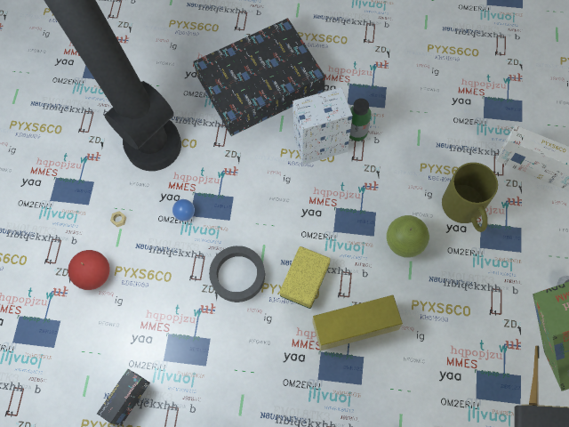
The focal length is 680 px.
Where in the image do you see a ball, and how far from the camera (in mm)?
(183, 210), 1306 mm

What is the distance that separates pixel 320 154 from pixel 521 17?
562 millimetres

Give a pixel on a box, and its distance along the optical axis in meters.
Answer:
(548, 159), 1.277 meters

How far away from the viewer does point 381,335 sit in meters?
1.252

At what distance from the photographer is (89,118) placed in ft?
4.681

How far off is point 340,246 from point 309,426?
0.337 metres

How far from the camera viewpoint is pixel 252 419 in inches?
47.53

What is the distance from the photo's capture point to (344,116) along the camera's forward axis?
4.062ft

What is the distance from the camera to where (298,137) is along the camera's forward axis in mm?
1325

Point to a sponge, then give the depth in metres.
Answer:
[305,277], 1.260 metres

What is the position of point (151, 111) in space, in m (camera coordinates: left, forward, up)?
(0.241, 1.242, 0.185)

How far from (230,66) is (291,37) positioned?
14.0 cm

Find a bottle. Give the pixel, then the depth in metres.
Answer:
(360,119), 1.315 metres

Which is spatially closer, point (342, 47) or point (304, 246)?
point (304, 246)

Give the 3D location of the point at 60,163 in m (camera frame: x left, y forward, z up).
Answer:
(0.454, 1.393, 0.102)

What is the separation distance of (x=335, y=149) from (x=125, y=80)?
43.3 cm

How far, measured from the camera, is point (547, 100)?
4.639ft

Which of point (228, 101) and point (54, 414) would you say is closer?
point (54, 414)

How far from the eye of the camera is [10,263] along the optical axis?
4.333 ft

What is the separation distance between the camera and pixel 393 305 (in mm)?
1210

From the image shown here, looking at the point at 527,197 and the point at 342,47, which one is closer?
the point at 527,197
